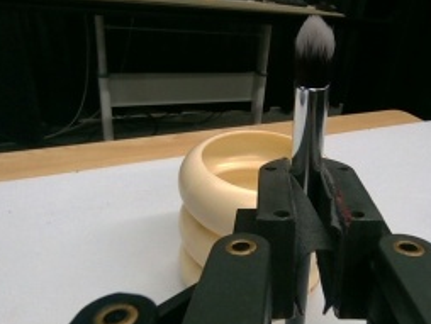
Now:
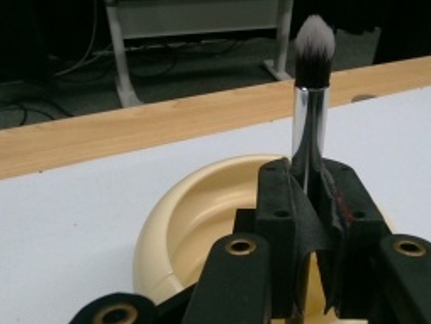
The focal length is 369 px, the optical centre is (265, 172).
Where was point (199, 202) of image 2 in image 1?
[214, 156]
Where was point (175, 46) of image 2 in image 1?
[157, 116]
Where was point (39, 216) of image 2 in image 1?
[80, 198]
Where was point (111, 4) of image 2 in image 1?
[103, 75]
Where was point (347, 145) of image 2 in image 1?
hidden
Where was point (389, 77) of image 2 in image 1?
[344, 124]
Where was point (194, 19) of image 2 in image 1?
[177, 91]
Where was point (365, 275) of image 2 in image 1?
on the gripper
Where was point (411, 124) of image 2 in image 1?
[359, 152]
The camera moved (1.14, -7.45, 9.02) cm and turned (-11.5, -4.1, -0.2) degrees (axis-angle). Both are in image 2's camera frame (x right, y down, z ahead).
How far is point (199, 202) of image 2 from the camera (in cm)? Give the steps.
In image 1: (214, 156)
Lens distortion: small
Without the rotation = (214, 156) rotated by (11.5, 4.1, 0.2) degrees = (240, 80)
Disparity in y = 80 - 202 = -122 px
Pixels from centre = 80 - 172 = -92 px
Depth = (focal length * move down - pixels from centre * move ahead) / disparity = (369 * (-7.45) - (-92) * 9.02) / (-122) = (-2749.05 - (-829.84)) / (-122) = -1919.21 / (-122) = 15.7 cm
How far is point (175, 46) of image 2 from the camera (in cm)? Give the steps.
In image 1: (157, 116)
Lens distortion: small
Without the rotation = (157, 116) rotated by (11.5, 4.1, 0.2) degrees = (181, 38)
Disparity in y = 38 - 46 = -8 px, too small to triangulate
Depth: about 202.6 cm
